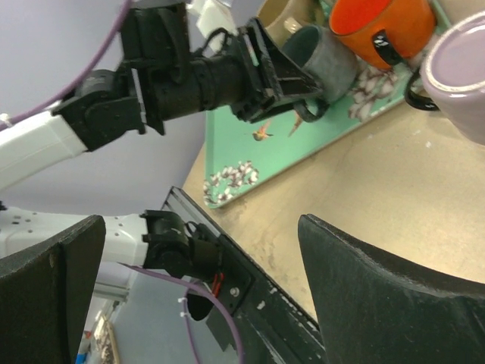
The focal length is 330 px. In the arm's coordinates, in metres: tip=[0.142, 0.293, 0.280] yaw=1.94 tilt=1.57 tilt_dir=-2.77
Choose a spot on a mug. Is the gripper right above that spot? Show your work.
Mug: at (324, 58)
Spot straight below the gripper: (462, 321)
Gap right in the picture ≈ 0.014 m (measured in the arm's xy plane; from this camera angle, the point appears left of the landing spot)
Gap up in the picture ≈ 0.292 m
Picture right, in the arm's axes = (cos(yaw), sin(yaw)) = (cos(1.94), sin(1.94)) = (-0.361, 0.933)
Picture up, in the arm's axes = (-sin(yaw), cos(yaw)) = (-0.933, -0.361)
Move = gap right × picture right + gap up × picture up = 0.014 × (-0.361, 0.933) + 0.292 × (-0.933, -0.361) = (-0.277, -0.092) m
New position = tip + move = (0.142, 0.293) + (-0.277, -0.092) = (-0.135, 0.201) m
Distance to move = √((-0.277)² + (-0.092)²) = 0.292 m
Lined up (within 0.02 m)? 0.292 ≥ 0.02, so no
